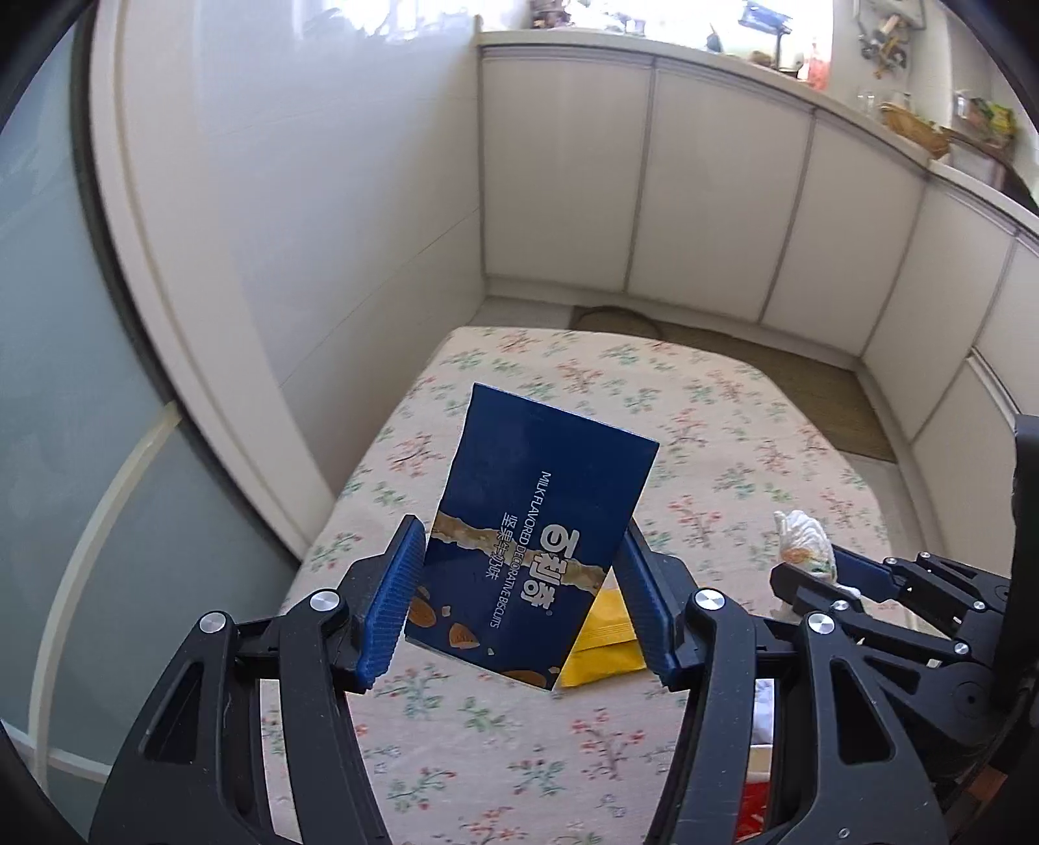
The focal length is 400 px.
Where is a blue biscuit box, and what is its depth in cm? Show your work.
Position in the image: (543, 491)
Edges: (438, 510), (608, 568)
Apparent size = sqrt((608 - 438)^2 + (568 - 510)^2) = 180 px
True size ≈ 5.0 cm
Distance = focal length * true size / apparent size = 400 * 5.0 / 180 = 11.1 cm
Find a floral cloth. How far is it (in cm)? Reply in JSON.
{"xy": [471, 755], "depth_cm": 20.8}
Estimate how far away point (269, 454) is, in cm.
27.3
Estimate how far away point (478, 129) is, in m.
0.778
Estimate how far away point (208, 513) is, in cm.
22.3
